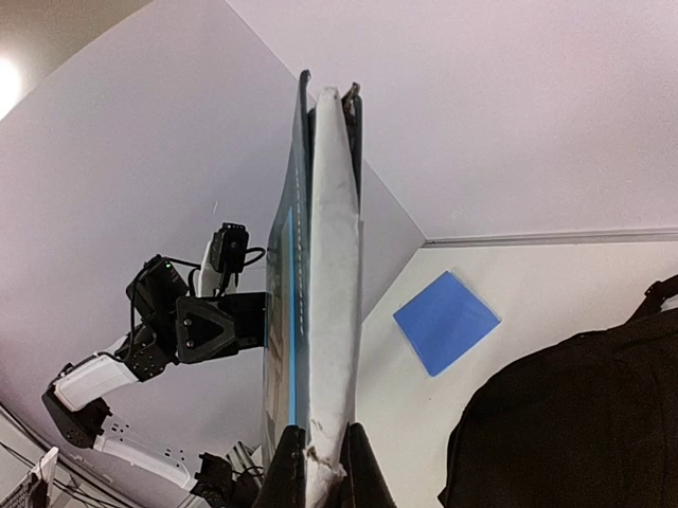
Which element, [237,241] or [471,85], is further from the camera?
[471,85]

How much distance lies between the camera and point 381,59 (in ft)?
2.127

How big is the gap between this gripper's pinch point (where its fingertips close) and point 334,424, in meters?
0.021

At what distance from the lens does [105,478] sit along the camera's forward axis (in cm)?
63.5

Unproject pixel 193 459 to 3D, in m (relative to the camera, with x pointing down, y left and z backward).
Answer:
(0.373, 0.251, -0.560)

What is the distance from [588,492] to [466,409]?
183 mm

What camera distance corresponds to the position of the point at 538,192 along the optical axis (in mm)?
622

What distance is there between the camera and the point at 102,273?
66.6 cm

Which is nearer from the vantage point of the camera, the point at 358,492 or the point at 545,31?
the point at 358,492

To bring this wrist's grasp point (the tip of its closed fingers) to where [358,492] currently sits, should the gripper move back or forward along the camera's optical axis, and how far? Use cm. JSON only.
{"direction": "back", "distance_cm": 2.6}

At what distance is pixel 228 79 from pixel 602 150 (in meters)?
0.804

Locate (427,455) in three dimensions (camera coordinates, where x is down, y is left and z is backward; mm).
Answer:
(306, -146, -487)

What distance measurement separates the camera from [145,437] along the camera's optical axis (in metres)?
0.538

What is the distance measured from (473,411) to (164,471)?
0.515m

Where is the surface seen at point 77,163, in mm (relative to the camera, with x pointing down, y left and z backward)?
(-196, 544, -638)

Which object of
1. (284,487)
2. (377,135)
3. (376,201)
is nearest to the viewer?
(284,487)

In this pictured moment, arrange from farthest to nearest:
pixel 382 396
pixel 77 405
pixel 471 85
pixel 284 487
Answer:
1. pixel 382 396
2. pixel 471 85
3. pixel 77 405
4. pixel 284 487

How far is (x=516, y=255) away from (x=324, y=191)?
71.1 cm

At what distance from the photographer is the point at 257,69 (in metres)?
0.827

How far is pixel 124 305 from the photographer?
688 millimetres

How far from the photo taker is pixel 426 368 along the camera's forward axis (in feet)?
2.090

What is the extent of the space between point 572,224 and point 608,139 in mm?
217

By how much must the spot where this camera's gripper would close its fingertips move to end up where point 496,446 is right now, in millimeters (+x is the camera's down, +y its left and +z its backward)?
(159, -179, -242)

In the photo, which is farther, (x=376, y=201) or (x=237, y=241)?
(x=376, y=201)

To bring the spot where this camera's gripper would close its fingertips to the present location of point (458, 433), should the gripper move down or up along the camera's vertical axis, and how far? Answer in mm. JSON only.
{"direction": "down", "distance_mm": 159}

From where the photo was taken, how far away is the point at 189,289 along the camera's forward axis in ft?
1.415

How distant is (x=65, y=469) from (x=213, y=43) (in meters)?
1.081
